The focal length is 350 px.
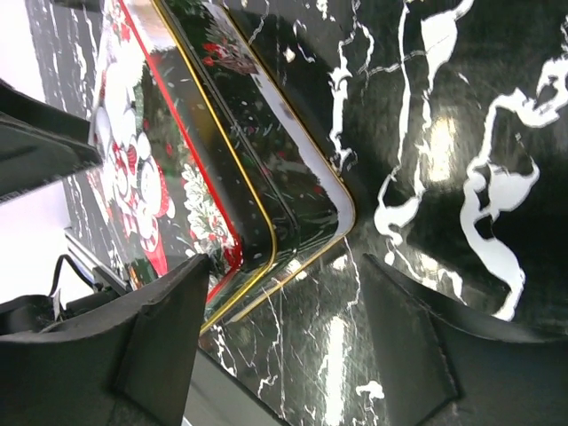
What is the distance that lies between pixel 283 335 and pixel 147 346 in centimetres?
17.2

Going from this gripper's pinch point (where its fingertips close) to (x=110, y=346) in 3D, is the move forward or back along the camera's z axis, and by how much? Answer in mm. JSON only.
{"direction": "back", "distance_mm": 83}

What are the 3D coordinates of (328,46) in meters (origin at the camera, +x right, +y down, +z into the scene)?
(0.020, -0.082, 0.166)

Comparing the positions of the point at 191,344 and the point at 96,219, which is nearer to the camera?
the point at 191,344

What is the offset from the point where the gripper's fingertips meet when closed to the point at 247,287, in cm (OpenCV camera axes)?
(-1.6, 1.2, 0.6)

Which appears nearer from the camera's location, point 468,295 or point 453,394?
point 453,394

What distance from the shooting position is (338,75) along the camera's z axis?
165 mm

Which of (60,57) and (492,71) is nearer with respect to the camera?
(492,71)

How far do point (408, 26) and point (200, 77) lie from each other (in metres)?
0.09

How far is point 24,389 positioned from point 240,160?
107 mm

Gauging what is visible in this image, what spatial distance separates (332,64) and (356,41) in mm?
16

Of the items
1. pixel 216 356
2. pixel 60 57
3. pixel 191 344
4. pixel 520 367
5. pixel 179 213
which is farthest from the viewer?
pixel 60 57

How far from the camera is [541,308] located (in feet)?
0.41

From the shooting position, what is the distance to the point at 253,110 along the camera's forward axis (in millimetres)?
161

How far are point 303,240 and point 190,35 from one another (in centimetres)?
11.2

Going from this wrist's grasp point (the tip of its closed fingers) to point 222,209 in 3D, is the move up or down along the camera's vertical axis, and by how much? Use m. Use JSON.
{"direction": "up", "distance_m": 0.022}

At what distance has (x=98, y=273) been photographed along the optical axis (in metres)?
0.55

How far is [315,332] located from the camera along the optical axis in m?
0.22

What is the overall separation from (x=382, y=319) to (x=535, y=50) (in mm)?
100

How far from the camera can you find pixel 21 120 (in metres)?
0.28

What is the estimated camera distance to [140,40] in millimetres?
162

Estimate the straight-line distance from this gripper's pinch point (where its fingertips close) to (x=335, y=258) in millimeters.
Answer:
52

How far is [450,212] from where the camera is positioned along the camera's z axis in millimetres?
142

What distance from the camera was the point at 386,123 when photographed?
15.3cm

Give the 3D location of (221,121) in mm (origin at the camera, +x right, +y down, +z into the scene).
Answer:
(-28, -41, 148)

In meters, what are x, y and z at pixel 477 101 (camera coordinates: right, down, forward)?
(0.069, -0.042, 0.126)

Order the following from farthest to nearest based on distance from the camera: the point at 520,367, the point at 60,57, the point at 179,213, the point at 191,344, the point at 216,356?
the point at 60,57, the point at 216,356, the point at 179,213, the point at 191,344, the point at 520,367
